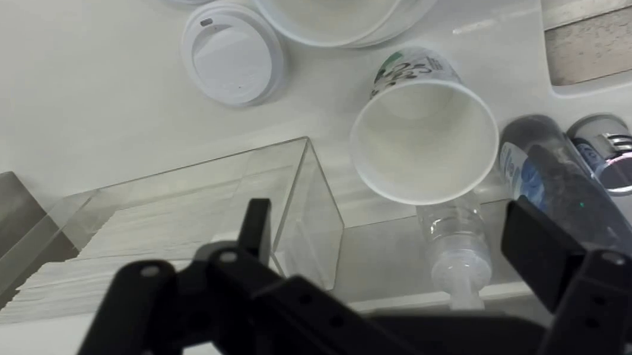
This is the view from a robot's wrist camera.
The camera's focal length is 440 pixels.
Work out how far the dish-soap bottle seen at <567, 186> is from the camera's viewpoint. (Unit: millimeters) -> That's 276 millimeters.
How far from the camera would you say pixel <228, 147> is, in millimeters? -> 420 millimeters from the camera.
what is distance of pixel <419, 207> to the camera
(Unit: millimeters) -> About 359 millimeters.
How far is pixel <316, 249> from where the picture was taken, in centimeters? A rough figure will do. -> Around 36 centimeters.
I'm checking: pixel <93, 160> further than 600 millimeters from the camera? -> No
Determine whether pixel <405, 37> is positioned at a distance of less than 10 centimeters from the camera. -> No
